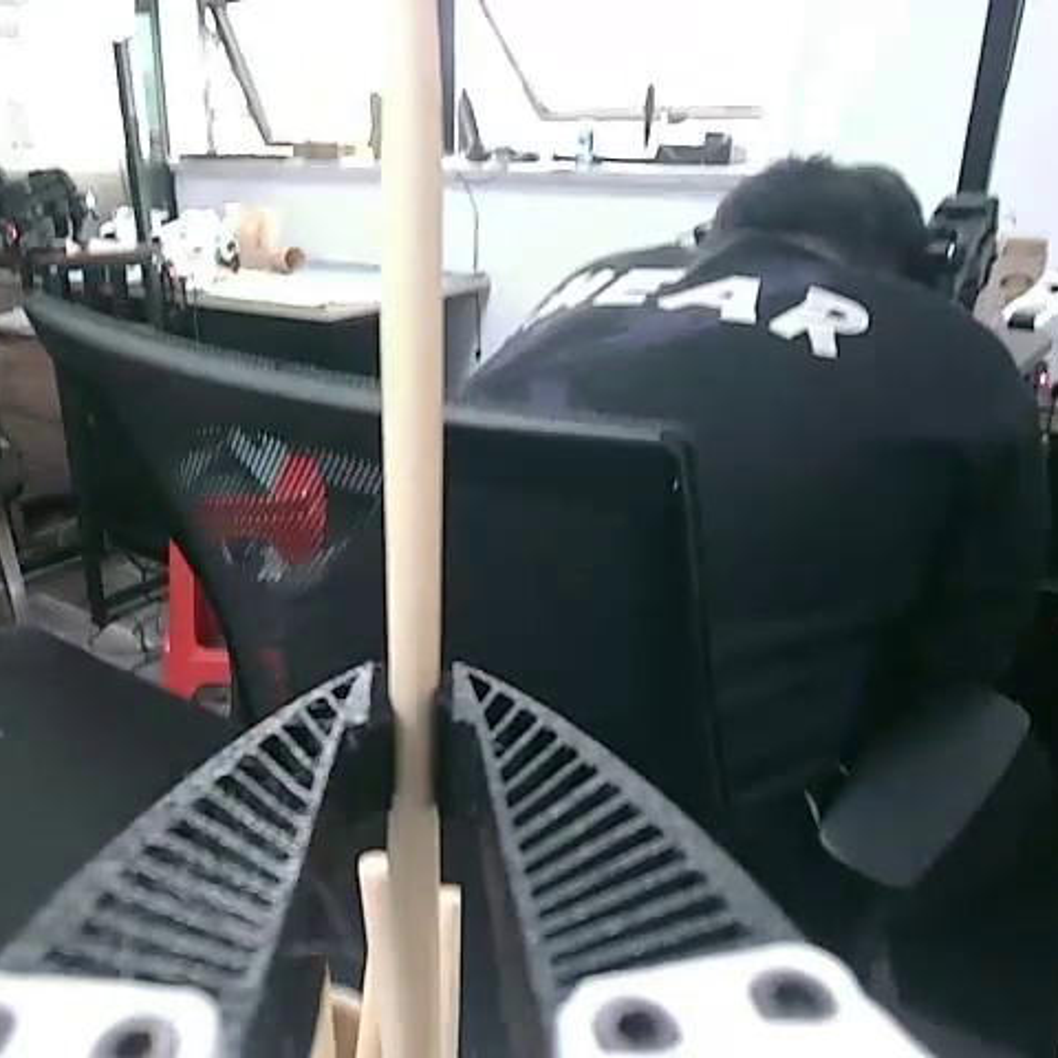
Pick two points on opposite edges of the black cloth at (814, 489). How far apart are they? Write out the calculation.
True span ≈ 43.2 cm
Endpoints: (650, 249), (949, 686)
Apparent span = sqrt((949 - 650)^2 + (686 - 249)^2) = 529 px
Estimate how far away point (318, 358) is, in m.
2.15
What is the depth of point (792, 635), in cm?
66.7
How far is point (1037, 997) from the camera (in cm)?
92.1
